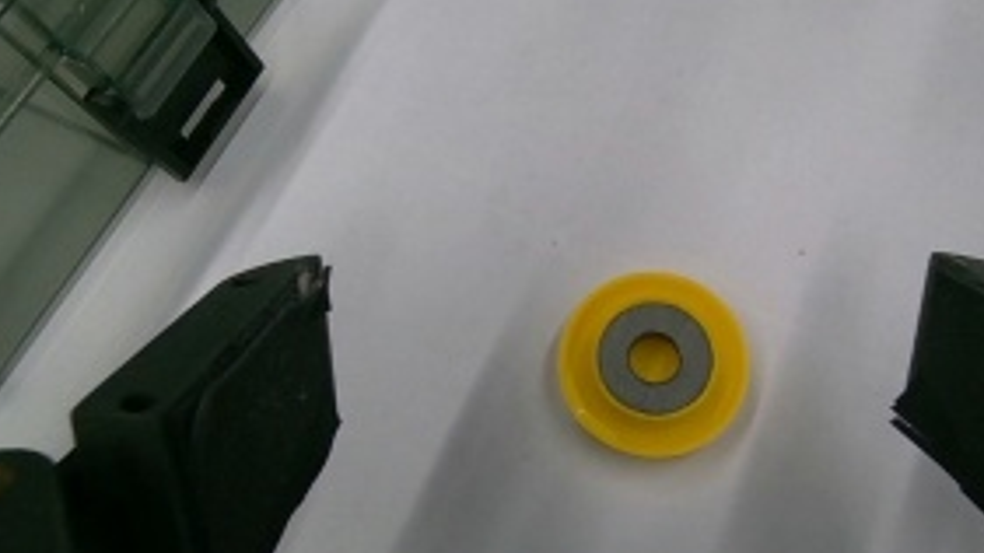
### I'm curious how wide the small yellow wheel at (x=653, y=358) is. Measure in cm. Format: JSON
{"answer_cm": 2.9}

